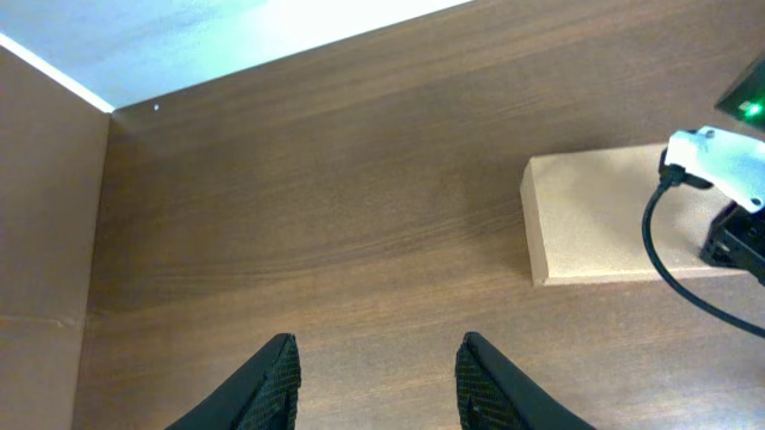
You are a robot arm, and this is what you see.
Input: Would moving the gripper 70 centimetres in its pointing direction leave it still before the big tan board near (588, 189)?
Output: nope
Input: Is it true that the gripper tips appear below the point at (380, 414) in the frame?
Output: nope
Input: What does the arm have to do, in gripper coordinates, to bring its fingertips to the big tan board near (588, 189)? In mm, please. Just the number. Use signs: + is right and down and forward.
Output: [215, 81, 307]
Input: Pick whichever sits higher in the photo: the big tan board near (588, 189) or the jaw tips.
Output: the big tan board near (588, 189)
